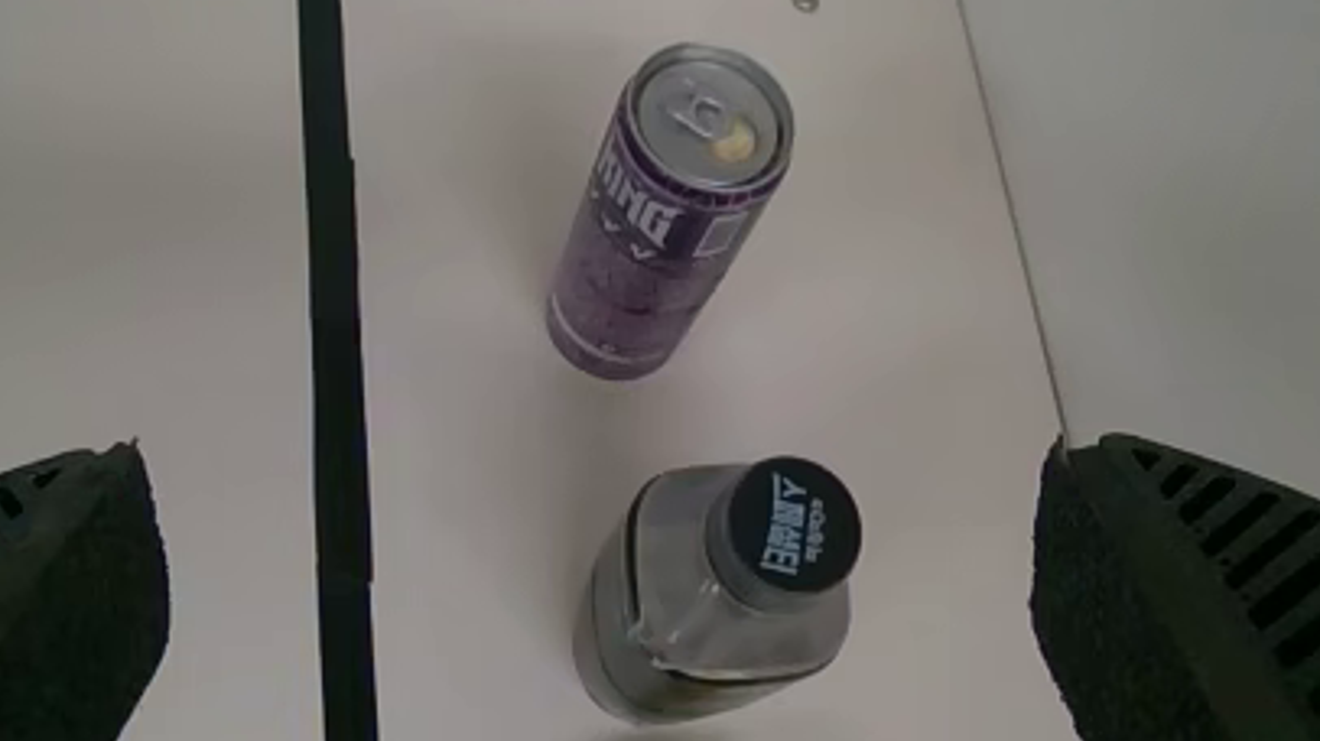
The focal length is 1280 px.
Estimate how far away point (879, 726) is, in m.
0.498
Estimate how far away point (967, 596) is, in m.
0.529
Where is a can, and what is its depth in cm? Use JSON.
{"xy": [694, 160], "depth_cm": 39.4}
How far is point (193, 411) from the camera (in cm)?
47.4
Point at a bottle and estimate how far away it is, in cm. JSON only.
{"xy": [713, 606], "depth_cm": 35.6}
